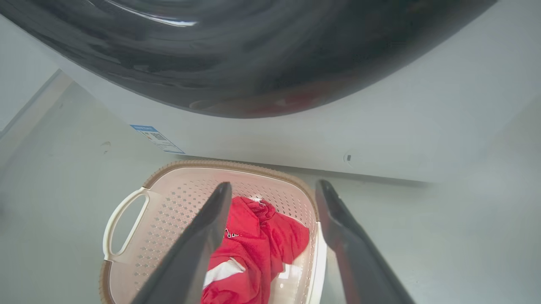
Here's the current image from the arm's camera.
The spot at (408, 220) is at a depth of 32.1 cm.
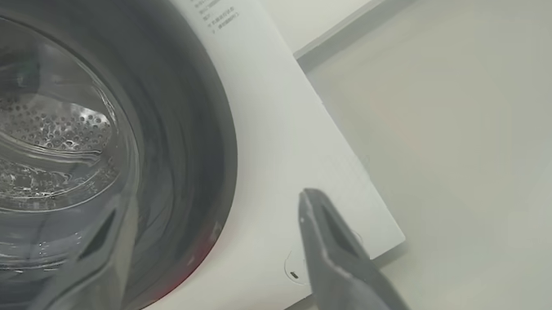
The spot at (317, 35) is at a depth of 98.0 cm.
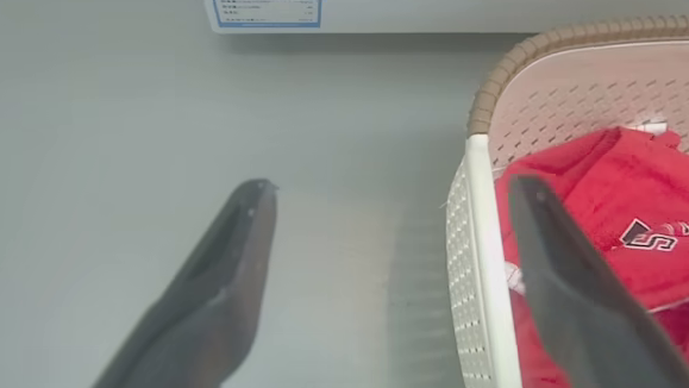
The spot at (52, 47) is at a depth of 42.3 cm.
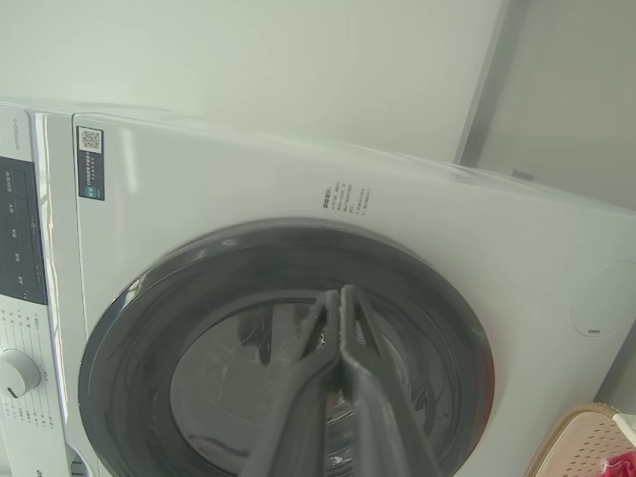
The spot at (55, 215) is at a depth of 37.5 cm.
